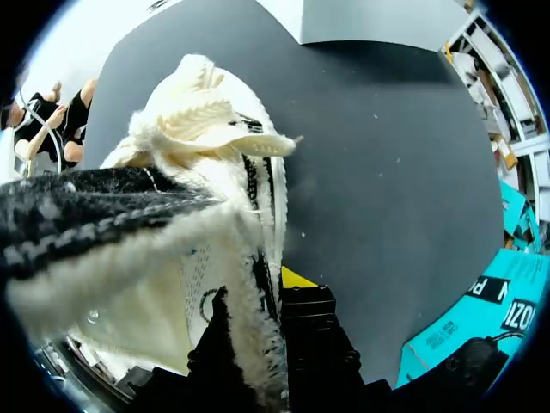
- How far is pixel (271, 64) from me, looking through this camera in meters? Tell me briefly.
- 0.148 meters or so.
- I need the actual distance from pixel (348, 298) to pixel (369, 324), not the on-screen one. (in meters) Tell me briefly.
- roughly 0.048 meters
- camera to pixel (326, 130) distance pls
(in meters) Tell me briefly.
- About 0.143 meters from the camera.
